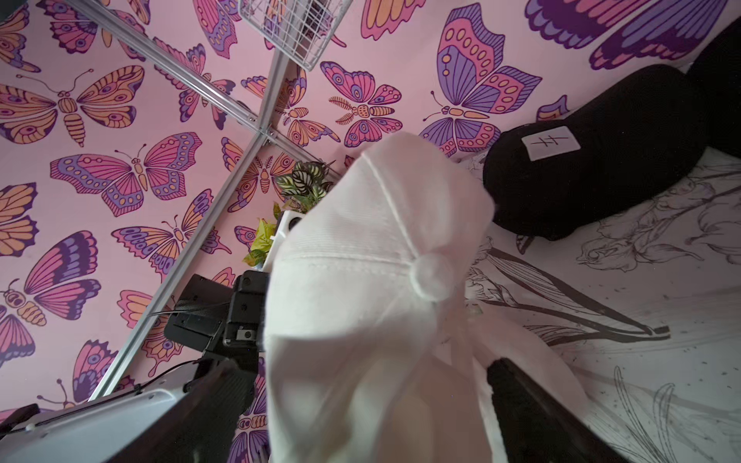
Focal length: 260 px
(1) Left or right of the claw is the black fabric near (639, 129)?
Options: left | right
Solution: right
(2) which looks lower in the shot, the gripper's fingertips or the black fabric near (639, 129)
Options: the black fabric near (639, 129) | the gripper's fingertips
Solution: the gripper's fingertips
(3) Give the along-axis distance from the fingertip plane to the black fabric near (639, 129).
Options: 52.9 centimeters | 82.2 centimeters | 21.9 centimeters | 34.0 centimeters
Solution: 21.9 centimeters
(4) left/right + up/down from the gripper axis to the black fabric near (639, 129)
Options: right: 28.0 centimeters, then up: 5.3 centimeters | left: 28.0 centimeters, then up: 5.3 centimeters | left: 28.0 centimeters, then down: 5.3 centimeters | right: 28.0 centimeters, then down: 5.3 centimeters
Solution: right: 28.0 centimeters, then up: 5.3 centimeters
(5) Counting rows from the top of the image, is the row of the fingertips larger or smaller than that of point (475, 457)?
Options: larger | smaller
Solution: smaller
